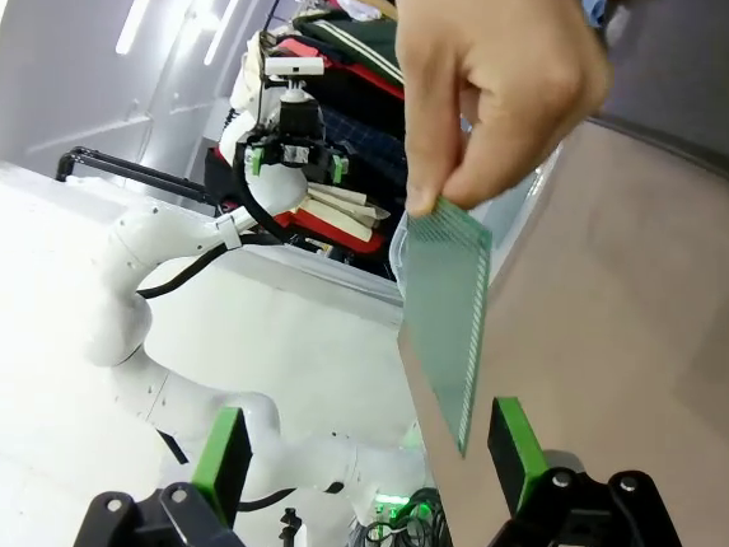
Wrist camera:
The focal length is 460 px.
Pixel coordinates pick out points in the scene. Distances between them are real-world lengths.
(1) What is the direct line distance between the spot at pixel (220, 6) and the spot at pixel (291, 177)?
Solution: 450 cm
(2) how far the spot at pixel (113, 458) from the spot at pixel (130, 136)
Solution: 253 cm
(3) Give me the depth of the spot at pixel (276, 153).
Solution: 55 cm
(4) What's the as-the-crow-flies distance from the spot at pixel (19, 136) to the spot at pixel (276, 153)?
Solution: 214 cm
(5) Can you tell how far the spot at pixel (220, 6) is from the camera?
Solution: 409 cm
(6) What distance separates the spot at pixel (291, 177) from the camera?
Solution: 72 cm
